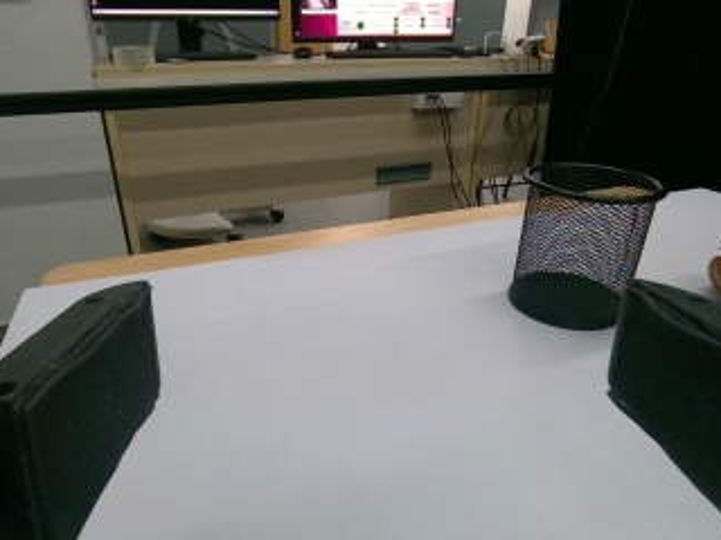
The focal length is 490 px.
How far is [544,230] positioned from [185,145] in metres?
1.247

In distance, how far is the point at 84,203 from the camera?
128.2 cm

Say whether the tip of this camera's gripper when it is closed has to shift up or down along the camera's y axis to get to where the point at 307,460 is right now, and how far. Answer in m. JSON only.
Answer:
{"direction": "down", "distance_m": 0.085}

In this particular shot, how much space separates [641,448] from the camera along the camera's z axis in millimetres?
251

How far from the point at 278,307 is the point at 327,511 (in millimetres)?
186

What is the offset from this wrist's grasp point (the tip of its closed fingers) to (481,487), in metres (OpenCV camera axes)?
(0.052, 0.092, 0.112)

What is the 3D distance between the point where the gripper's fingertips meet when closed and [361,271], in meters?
0.321

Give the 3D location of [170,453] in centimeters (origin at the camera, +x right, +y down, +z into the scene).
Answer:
(-9.5, 9.1, 23.7)

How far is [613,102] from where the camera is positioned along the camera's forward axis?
142.1 cm

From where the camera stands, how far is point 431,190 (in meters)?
1.902

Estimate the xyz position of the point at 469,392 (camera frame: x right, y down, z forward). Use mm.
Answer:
(63, 71, 288)

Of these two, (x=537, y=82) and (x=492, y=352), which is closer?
(x=492, y=352)

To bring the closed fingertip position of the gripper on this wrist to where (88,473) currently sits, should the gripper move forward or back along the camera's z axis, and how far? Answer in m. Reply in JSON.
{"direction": "back", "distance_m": 0.047}

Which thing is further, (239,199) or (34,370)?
(239,199)

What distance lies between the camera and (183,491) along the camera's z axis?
0.217m

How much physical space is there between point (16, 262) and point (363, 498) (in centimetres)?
141.4

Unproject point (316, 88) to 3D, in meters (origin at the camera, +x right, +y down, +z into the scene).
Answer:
(-0.104, -0.424, 1.138)

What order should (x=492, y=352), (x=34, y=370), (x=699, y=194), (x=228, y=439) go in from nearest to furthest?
(x=34, y=370) → (x=228, y=439) → (x=492, y=352) → (x=699, y=194)

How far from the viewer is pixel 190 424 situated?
0.838 feet

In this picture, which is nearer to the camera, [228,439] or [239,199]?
[228,439]

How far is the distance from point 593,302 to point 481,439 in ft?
0.485

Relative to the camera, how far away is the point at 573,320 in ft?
1.148

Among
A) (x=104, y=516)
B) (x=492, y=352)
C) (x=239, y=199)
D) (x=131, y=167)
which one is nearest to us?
(x=104, y=516)

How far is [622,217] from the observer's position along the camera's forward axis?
31.5 cm

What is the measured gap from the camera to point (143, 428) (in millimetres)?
250

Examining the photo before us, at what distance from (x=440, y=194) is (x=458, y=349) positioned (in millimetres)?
1611

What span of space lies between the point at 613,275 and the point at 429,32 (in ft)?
5.661
